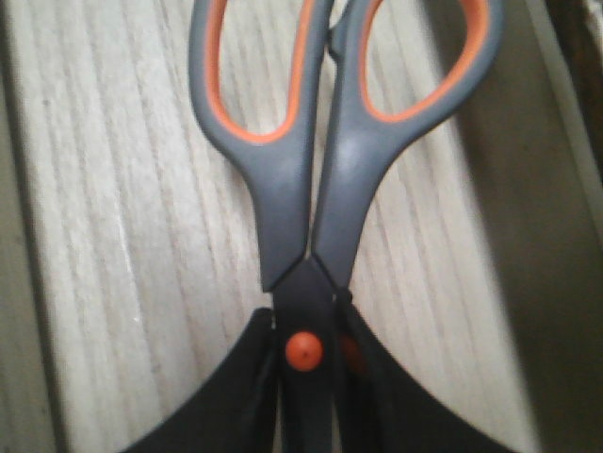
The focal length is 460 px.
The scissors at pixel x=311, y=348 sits 9 millimeters from the gripper's fingertips.
